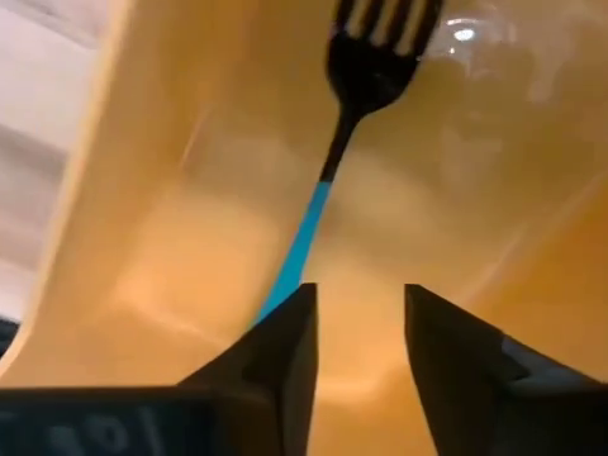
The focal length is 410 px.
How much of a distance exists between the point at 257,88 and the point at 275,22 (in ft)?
0.062

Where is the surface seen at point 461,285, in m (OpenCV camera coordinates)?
(0.059, 0.022, 0.151)

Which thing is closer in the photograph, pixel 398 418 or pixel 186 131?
pixel 186 131

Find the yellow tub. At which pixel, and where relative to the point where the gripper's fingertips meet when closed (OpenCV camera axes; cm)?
[547,190], offset (6.3, -3.1, 2.0)

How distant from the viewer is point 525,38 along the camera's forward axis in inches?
4.23

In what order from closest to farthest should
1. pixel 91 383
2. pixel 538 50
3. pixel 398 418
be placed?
pixel 538 50 < pixel 91 383 < pixel 398 418

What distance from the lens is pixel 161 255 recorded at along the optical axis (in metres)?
0.160

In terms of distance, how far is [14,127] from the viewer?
0.141m

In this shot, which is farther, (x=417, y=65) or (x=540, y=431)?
(x=417, y=65)

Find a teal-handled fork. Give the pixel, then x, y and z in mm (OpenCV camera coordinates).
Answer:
[369,77], at (19, -43, 115)

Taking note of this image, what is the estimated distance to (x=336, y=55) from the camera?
113mm

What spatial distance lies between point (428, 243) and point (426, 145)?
0.037m

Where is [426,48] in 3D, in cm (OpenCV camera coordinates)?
(3.4, -4.9, 11.1)

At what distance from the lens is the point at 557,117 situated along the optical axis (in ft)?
0.384

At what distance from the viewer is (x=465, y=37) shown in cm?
10.9

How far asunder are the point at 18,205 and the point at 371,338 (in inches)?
5.76

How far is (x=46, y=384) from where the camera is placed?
120 millimetres

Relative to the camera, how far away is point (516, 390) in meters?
0.055

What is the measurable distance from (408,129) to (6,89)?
12.7cm
